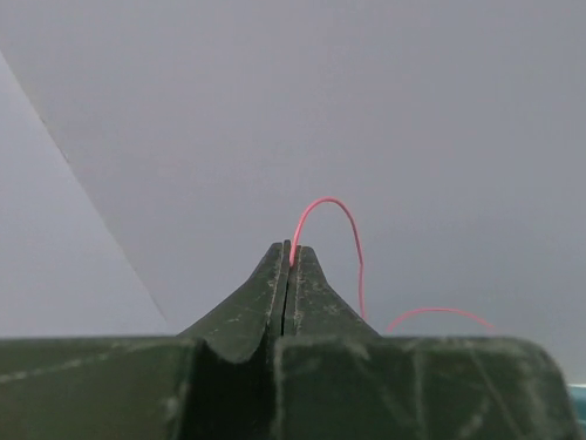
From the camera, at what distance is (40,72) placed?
0.47 m

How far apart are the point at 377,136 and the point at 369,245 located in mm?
151

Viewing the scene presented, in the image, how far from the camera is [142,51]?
447mm

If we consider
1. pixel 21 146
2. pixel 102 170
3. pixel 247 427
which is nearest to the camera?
pixel 247 427

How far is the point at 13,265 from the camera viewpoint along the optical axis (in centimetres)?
44.2

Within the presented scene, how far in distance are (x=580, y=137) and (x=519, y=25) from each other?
143 millimetres

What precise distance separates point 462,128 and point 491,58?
7.5cm

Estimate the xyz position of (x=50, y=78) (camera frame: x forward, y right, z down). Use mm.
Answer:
(474, -249, -146)

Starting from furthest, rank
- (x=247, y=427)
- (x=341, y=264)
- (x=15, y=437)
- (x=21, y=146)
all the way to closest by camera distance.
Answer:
1. (x=341, y=264)
2. (x=21, y=146)
3. (x=247, y=427)
4. (x=15, y=437)

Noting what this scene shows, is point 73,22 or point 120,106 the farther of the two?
point 120,106

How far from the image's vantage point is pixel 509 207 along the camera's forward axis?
1.693 ft

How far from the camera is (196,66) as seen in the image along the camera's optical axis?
1.481ft

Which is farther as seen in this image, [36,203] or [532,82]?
[36,203]

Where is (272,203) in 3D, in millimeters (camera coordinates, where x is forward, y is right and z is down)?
(547, -24, -20)

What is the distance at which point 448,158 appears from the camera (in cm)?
48.9

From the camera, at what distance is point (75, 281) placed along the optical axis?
0.52 metres

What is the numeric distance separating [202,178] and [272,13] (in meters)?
0.20

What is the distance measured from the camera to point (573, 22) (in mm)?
392

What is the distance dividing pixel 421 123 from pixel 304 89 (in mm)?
126

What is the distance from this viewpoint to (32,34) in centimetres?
44.8

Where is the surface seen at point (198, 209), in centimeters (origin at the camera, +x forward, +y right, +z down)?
(56.2, -11.4, -1.3)

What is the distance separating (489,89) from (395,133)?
101mm

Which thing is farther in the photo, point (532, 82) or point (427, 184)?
point (427, 184)
